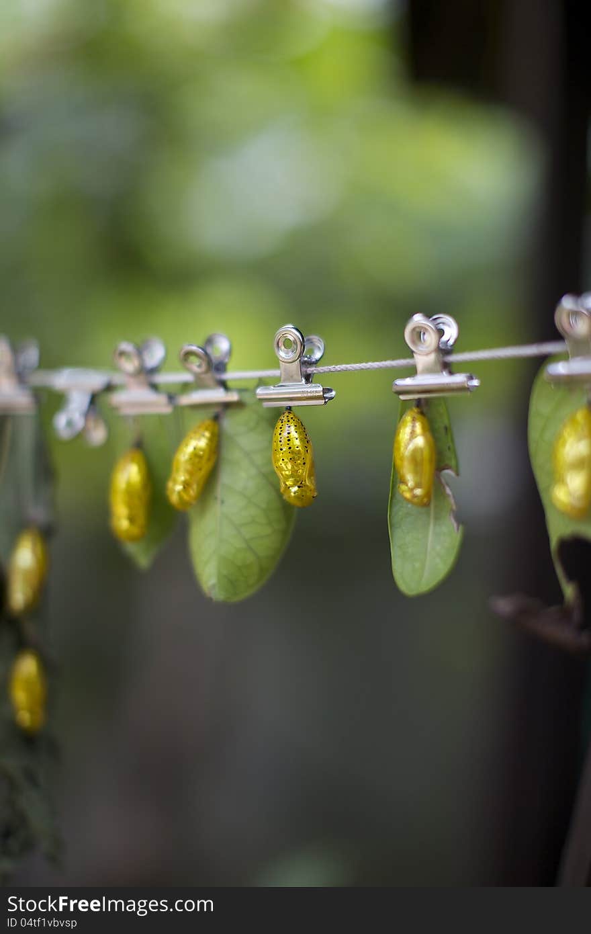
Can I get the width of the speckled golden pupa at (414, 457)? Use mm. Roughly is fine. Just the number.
12
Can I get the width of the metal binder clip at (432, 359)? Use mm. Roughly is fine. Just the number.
25
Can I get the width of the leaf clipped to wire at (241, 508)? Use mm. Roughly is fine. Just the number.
33
